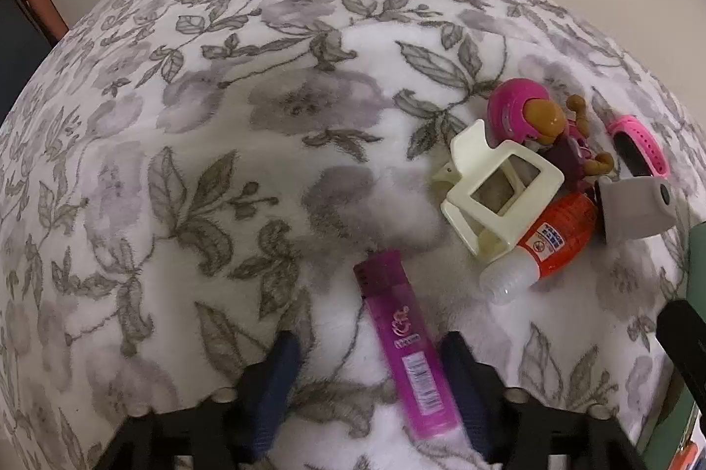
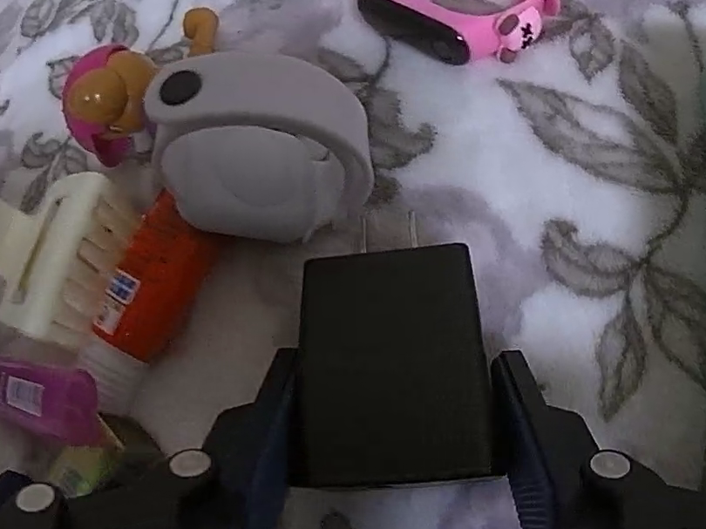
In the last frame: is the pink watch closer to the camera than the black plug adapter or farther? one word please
farther
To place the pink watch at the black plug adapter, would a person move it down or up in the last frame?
down
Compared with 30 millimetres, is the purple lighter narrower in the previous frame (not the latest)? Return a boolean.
True
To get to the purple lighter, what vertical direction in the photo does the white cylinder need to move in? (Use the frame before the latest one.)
down
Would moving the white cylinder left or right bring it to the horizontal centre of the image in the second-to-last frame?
left
